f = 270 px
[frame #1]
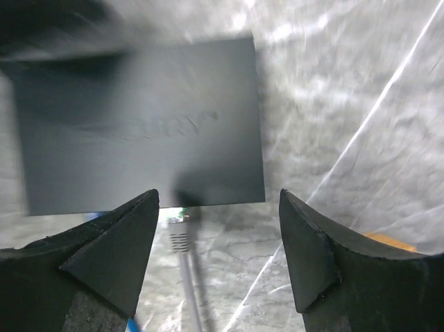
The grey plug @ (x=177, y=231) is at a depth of 197 millimeters.
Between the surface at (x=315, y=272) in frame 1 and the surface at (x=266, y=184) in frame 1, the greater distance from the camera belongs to the surface at (x=266, y=184) in frame 1.
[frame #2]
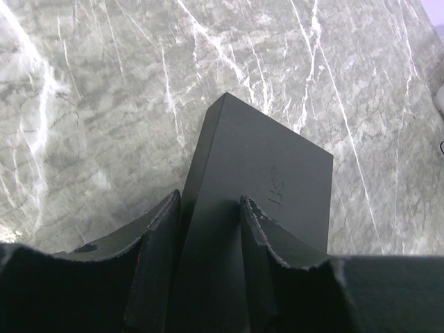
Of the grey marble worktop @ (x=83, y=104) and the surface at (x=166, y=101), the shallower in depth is the grey marble worktop @ (x=83, y=104).
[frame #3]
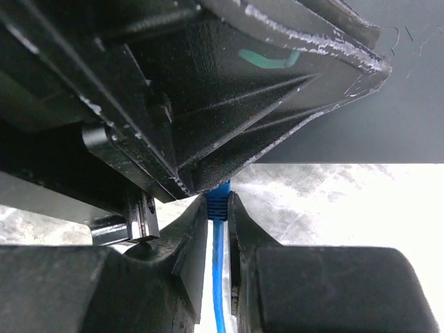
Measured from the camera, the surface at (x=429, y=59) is 104 millimeters away.
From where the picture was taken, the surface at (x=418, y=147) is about 115 millimeters away.
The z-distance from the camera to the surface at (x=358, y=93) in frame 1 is 177 millimeters.
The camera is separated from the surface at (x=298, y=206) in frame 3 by 158 millimeters.
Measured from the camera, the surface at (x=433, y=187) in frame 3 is 147 millimeters away.
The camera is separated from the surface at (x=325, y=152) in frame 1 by 182 millimeters.
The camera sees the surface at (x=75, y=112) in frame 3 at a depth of 39 millimeters.
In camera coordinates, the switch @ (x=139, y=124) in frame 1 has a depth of 168 millimeters.
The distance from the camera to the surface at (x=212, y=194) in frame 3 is 137 millimeters.
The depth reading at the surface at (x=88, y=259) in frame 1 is 76 millimeters.
